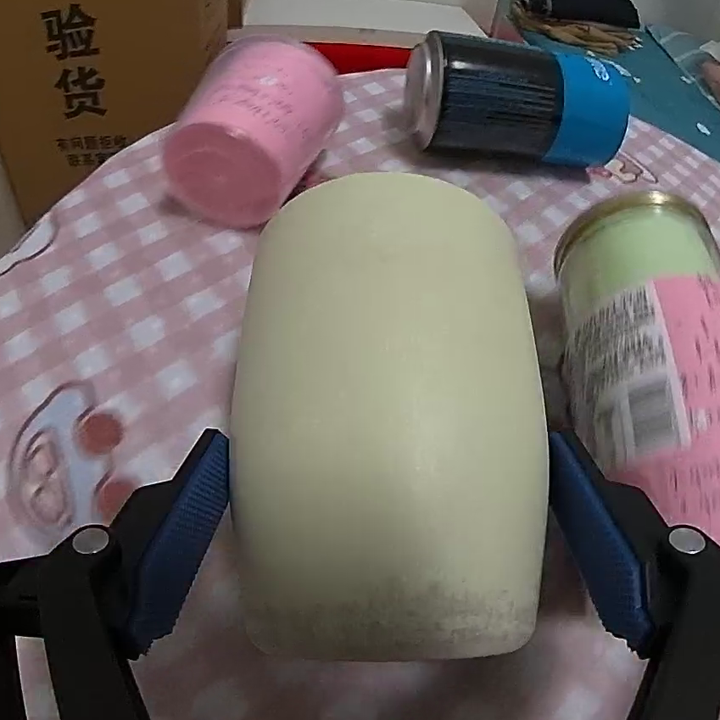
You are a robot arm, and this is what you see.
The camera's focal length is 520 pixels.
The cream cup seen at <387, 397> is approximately 0.07 m in width.
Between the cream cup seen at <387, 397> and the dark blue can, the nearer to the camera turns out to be the cream cup.
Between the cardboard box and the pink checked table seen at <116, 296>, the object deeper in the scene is the cardboard box.
